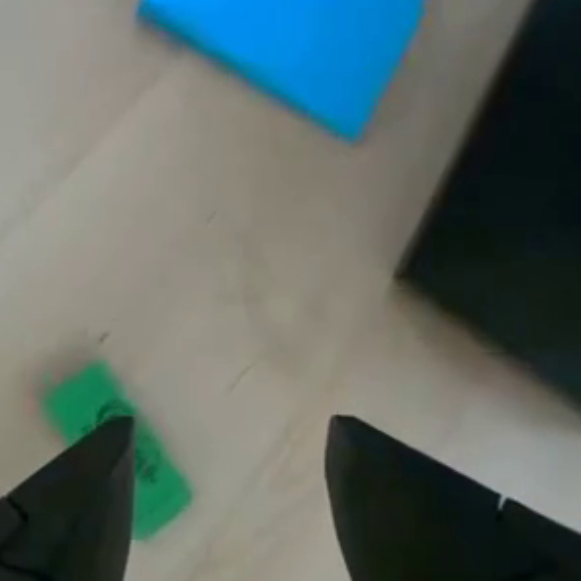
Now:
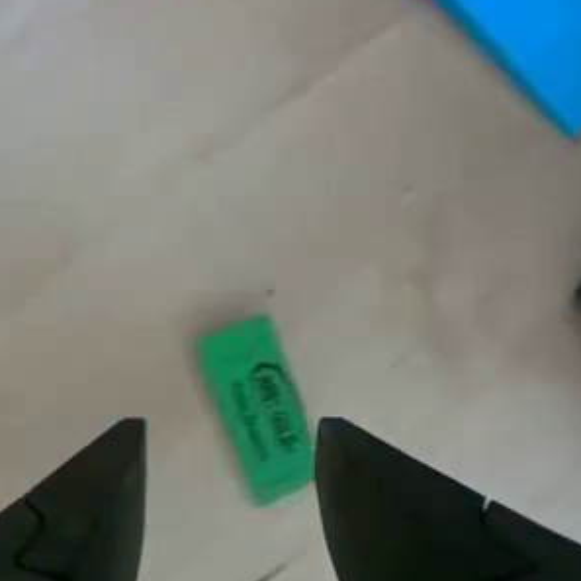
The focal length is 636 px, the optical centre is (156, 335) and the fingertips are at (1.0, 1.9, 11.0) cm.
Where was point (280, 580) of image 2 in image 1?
out of view
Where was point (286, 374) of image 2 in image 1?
[133, 411]
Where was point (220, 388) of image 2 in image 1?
[70, 434]
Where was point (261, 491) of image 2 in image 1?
[138, 523]
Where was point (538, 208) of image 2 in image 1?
[339, 210]
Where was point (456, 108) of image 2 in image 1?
[239, 137]
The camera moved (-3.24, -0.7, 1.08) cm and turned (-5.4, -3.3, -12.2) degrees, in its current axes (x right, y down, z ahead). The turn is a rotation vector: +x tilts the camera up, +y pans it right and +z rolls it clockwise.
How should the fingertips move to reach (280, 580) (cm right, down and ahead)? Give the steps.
Match in image 1: out of view, so can't triangulate
Estimated depth ≈ 17.4 cm
Right of the camera = (x − centre x) × depth / focal length = (280 − 156) × 17.4 / 636 = 3.4 cm
Down from the camera = (y − centre y) × depth / focal length = (580 − 335) × 17.4 / 636 = 6.7 cm
From the fingertips = (right, down, depth) − fingertips = (3.4, 6.7, 17.4) − (1.0, 1.9, 11.0) = (2.4, 4.8, 6.4) cm
Between the fingers? no
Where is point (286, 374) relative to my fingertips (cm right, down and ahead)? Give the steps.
Match in image 1: (133, 411)
Lens distortion: small
Corrected for the turn = (133, 411) rotated by (5.4, 3.3, 12.2) degrees = (160, 348)
Shift in x = 160 − 286 = -126 px
Pixels from centre = 160 − 156 = 4 px
Depth = (focal length × move right − pixels from centre × move ahead) / shift = (636 × (-3.24) − 4 × 1.08) / (-126) = (-2060.64 − 4.32) / (-126) = -2064.96 / (-126) = 16.4 cm
Right of the camera = (x − centre x) × depth / focal length = (286 − 156) × 16.4 / 636 = 3.4 cm
Down from the camera = (y − centre y) × depth / focal length = (374 − 335) × 16.4 / 636 = 1.0 cm
From the fingertips = (right, down, depth) − fingertips = (3.4, 1.0, 16.4) − (1.0, 1.9, 11.0) = (2.4, -0.9, 5.4) cm
Between the fingers? no
